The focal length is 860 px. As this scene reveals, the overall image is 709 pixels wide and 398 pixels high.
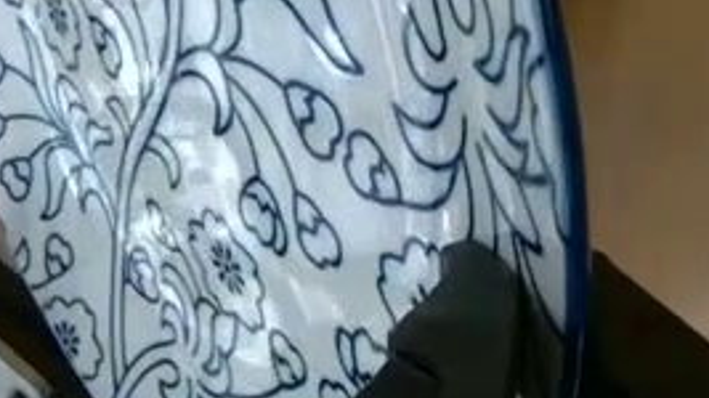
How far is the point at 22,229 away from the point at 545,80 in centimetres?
13.6

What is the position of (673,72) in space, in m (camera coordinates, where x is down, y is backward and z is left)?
(-0.018, -0.117, -0.045)

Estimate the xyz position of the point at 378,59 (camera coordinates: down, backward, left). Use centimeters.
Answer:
(-1.8, -11.0, -0.3)

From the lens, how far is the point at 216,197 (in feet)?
0.48

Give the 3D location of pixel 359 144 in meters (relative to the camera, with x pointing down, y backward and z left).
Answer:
(-0.008, -0.118, -0.001)

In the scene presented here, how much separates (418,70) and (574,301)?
3.5 cm

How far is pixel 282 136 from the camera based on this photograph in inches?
5.16

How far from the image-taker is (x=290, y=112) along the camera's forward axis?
0.421ft

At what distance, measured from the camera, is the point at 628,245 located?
0.13 metres

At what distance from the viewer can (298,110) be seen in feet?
0.42

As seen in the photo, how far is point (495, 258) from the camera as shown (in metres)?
0.10

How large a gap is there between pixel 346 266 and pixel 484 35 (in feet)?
0.16

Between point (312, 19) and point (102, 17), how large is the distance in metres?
0.05

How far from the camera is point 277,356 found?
0.15 metres

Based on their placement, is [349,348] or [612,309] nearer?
[612,309]

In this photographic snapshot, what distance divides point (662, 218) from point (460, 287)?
49mm

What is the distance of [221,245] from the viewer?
5.89 inches

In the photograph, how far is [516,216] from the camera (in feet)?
0.30

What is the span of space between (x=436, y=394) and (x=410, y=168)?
46mm
